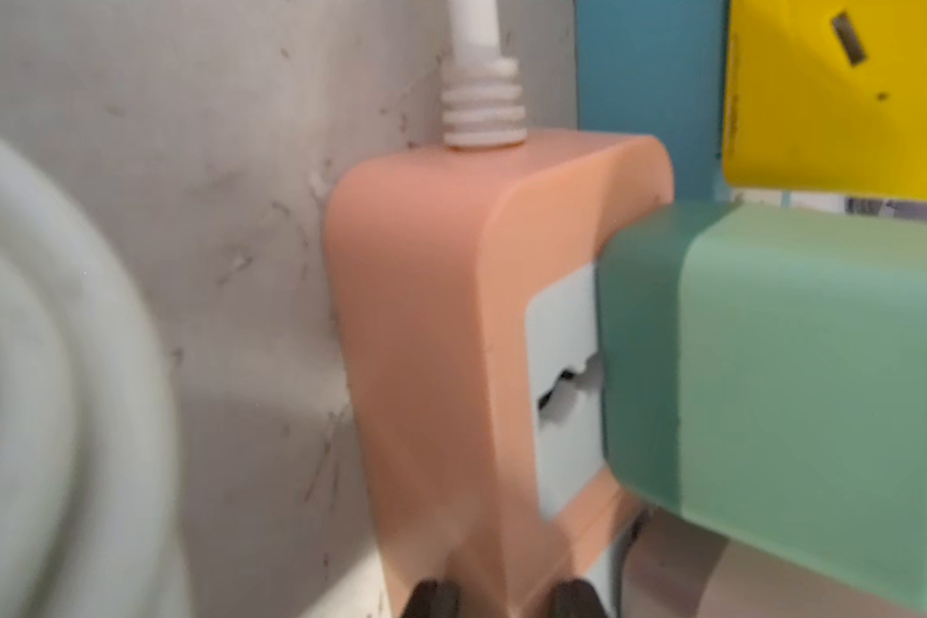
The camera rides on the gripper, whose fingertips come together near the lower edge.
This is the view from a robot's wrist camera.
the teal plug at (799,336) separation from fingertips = 6.1 cm
